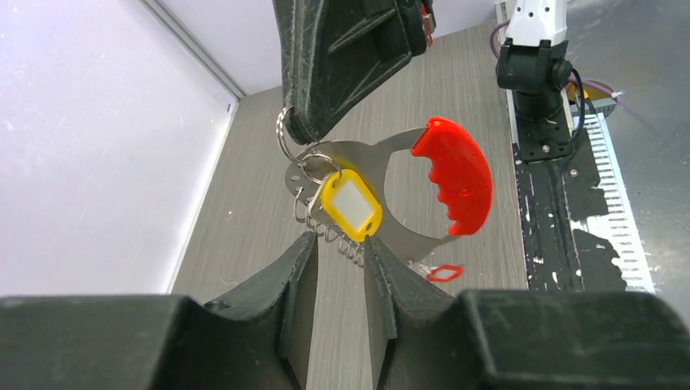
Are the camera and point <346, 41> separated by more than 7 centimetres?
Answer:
Yep
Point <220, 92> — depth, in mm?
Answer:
It's 1017 millimetres away.
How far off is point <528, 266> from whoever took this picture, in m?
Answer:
0.471 metres or so.
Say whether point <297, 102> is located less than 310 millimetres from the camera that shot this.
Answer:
Yep
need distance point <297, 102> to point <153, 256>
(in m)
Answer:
Roughly 0.784 metres.
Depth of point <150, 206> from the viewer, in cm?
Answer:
Depth: 78.5 centimetres.
